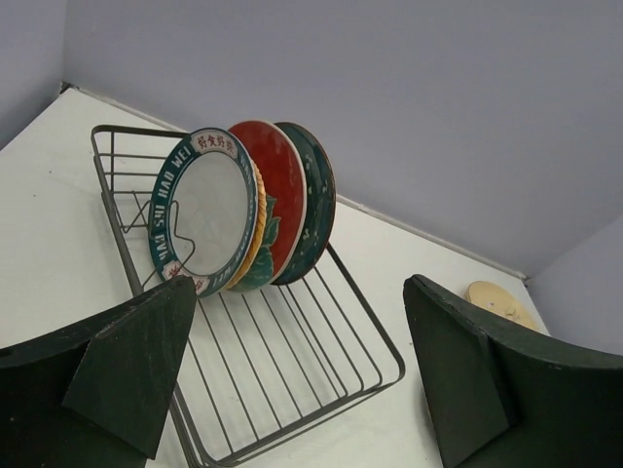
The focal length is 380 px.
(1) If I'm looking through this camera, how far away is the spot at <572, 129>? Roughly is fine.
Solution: About 75 cm.
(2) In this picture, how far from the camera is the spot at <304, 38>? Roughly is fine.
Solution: About 62 cm.
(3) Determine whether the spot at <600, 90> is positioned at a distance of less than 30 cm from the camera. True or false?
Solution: False.
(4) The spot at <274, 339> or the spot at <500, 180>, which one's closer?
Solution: The spot at <274, 339>.
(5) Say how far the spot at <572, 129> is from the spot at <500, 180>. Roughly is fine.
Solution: About 16 cm.
